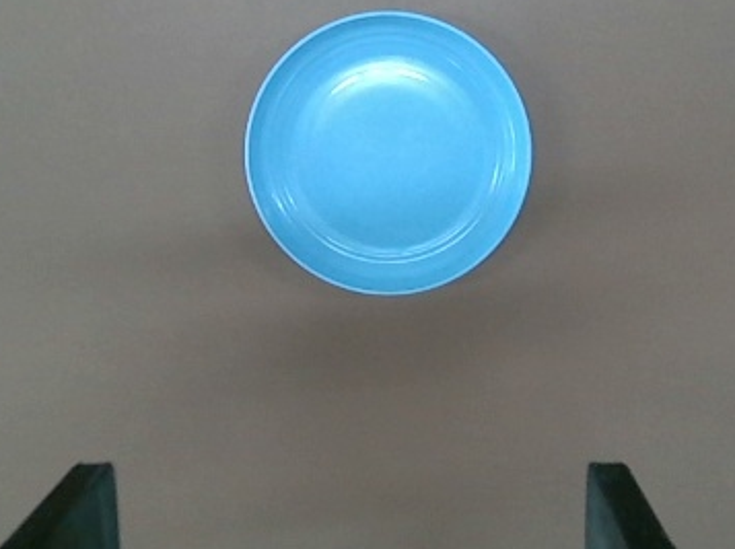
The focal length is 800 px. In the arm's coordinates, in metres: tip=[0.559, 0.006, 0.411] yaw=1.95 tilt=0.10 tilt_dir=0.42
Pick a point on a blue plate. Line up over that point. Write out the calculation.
Blue plate: at (386, 128)
Where the gripper would land: (386, 158)
Gap right in the image ~ 0.000 m
Gap up in the image ~ 0.022 m
Image right, in the arm's axes = (cos(yaw), sin(yaw)) = (cos(1.95), sin(1.95)) = (-0.370, 0.929)
Image up, in the arm's axes = (-sin(yaw), cos(yaw)) = (-0.929, -0.370)
Move = gap right * image right + gap up * image up = 0.000 * (-0.370, 0.929) + 0.022 * (-0.929, -0.370) = (-0.020, -0.008) m
Goal = tip + move = (0.559, 0.006) + (-0.020, -0.008) = (0.539, -0.002) m
Length of the move = sqrt((-0.020)**2 + (-0.008)**2) = 0.022 m
Lined up already (within 0.02 m)? 0.022 >= 0.02, so no
